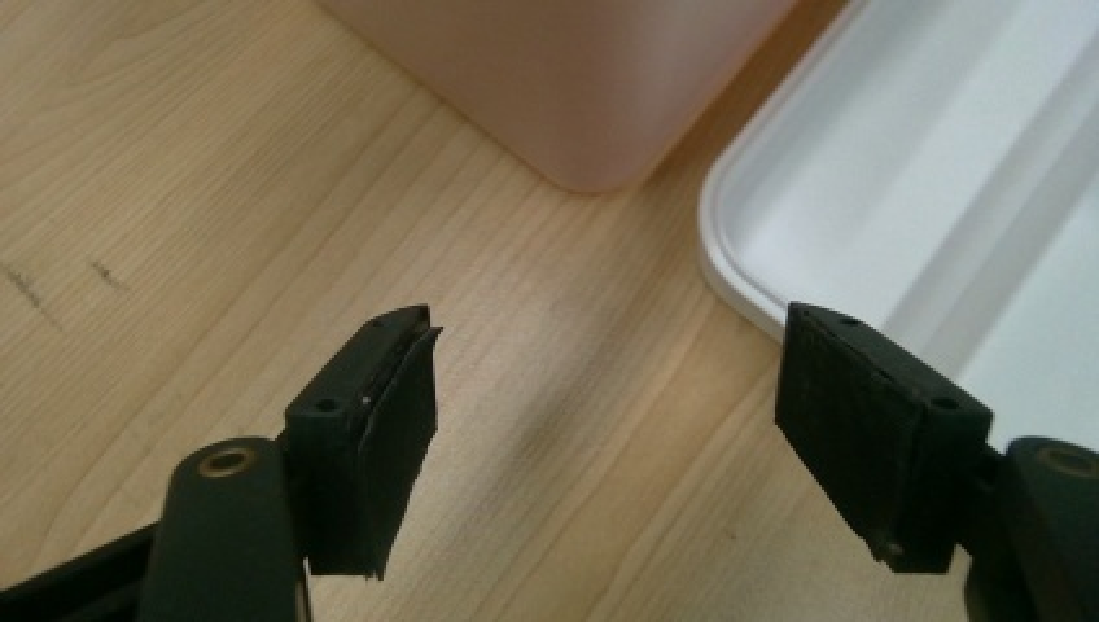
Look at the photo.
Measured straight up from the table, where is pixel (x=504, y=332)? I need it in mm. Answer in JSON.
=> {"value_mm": 0}
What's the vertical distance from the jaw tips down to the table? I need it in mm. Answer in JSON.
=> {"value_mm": 53}
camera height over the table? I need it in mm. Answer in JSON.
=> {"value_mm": 165}
